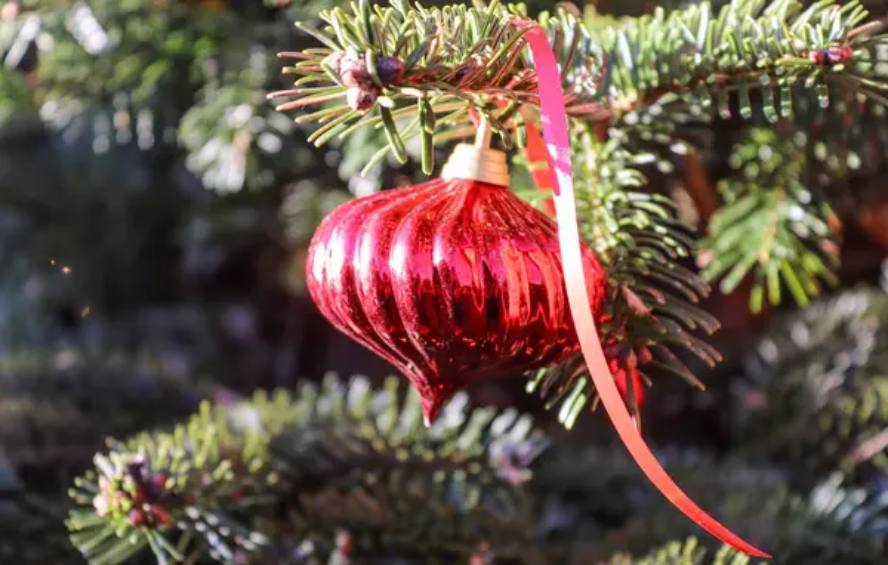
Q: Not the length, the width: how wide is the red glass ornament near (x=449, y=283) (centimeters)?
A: 7.3 centimeters.
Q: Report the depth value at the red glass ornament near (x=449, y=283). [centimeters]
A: 32.3 centimeters.
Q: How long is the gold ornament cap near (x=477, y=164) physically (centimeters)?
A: 1.7 centimeters.
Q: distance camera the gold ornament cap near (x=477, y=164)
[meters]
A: 0.345 meters.
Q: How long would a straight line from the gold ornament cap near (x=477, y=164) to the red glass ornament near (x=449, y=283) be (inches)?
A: 1.5 inches.
